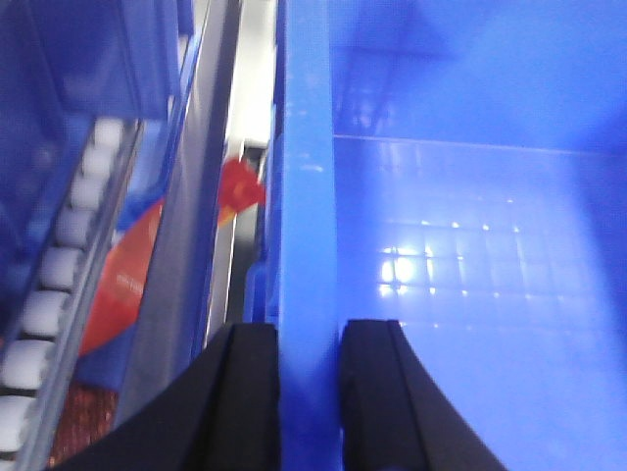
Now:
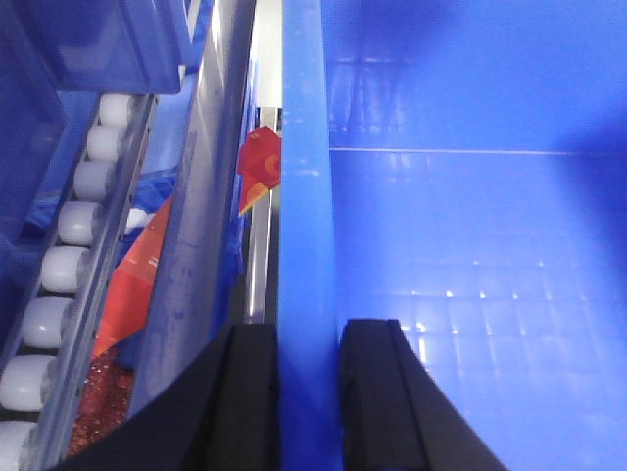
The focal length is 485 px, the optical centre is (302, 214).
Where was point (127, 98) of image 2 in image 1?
[120, 122]
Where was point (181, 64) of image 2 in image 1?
[170, 94]
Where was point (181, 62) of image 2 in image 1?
[171, 92]
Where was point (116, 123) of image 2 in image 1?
[109, 143]
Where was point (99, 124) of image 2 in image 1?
[93, 143]
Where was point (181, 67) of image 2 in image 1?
[170, 97]
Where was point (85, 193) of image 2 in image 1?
[80, 204]
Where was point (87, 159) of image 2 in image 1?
[82, 174]
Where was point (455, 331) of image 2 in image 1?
hidden
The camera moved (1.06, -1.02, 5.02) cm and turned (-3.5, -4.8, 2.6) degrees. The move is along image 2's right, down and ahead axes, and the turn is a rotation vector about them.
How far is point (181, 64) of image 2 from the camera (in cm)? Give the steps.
In image 1: (170, 94)
Lens distortion: small
Without the rotation = (170, 94) rotated by (3.5, 4.8, -2.6) degrees = (205, 70)
Shift in x = 205 - 181 = 24 px
Pixels from centre = 205 - 302 = -97 px
Depth = (focal length * move right - pixels from centre * move ahead) / shift = (485 * 1.06 - (-97) * 5.02) / 24 = (514.1 - (-486.94)) / 24 = 1001.04 / 24 = 41.7 cm
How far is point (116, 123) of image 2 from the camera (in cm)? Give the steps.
In image 1: (109, 143)
Lens distortion: small
Without the rotation = (109, 143) rotated by (3.5, 4.8, -2.6) degrees = (149, 123)
Shift in x = 149 - 116 = 33 px
Pixels from centre = 149 - 302 = -153 px
Depth = (focal length * move right - pixels from centre * move ahead) / shift = (485 * 1.06 - (-153) * 5.02) / 33 = (514.1 - (-768.06)) / 33 = 1282.16 / 33 = 38.9 cm
